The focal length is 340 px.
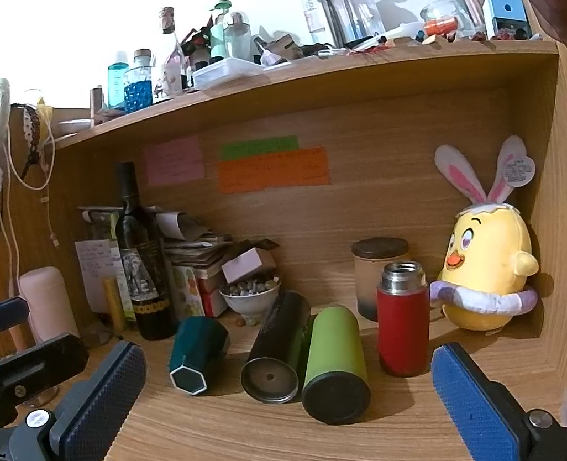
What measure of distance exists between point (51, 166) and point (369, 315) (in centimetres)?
58.6

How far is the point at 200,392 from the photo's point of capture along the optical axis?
0.377 metres

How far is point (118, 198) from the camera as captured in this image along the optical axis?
701 mm

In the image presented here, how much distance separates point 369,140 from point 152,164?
0.452 metres

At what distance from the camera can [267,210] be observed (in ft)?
2.052

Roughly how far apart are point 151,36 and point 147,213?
43.8 cm

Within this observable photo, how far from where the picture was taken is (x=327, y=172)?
0.574m

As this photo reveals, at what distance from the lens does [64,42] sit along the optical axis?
2.390 feet

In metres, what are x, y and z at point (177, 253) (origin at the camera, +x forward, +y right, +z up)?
(0.562, -0.181, -0.038)

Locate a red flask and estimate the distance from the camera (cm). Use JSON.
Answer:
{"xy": [403, 320], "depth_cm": 34.2}

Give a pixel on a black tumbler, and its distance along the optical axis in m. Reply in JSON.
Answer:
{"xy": [277, 348], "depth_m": 0.359}

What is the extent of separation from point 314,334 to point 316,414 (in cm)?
11.6

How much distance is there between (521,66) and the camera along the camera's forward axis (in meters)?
0.295

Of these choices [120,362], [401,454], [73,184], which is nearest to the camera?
[120,362]

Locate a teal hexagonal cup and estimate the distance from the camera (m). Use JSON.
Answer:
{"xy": [197, 354], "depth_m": 0.375}

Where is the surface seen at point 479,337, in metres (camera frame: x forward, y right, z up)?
(0.399, 0.274, -0.145)

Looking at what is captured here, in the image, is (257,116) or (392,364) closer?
(392,364)

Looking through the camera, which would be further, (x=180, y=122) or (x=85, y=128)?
(x=85, y=128)

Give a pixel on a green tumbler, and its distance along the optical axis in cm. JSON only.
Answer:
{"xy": [336, 365], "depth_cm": 30.1}

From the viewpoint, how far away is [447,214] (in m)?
0.520

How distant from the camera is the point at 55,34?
73.6cm
